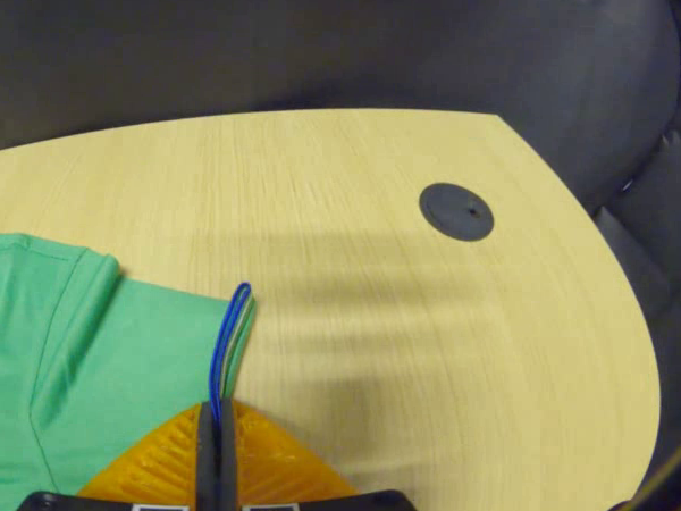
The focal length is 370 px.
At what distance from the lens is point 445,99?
0.34 meters

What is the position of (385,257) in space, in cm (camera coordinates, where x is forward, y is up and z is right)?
(21.2, -0.1, 2.7)

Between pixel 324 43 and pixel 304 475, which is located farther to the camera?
pixel 324 43

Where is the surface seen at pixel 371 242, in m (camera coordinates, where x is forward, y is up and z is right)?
(0.218, 0.009, 0.019)

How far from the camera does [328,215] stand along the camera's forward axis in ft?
0.74

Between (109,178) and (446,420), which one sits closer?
(446,420)

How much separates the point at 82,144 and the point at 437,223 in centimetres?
29.8

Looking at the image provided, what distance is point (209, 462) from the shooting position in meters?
0.09

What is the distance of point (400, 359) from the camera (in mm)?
173

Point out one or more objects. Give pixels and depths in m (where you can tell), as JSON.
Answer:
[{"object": "round black cable-hole cap", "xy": [456, 211]}, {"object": "light wooden tabletop", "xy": [395, 282], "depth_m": 0.202}, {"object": "blue-trimmed cuff", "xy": [226, 338], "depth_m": 0.160}]

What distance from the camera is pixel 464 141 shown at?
0.32 meters

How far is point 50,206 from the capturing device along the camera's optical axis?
19.6 centimetres

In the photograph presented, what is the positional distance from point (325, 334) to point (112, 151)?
23.5 centimetres

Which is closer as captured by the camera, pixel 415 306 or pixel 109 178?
pixel 415 306

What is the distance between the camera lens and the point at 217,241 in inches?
7.89

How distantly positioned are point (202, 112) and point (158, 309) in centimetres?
22.4

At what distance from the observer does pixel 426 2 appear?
0.779 ft

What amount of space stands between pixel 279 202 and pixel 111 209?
11.3 cm
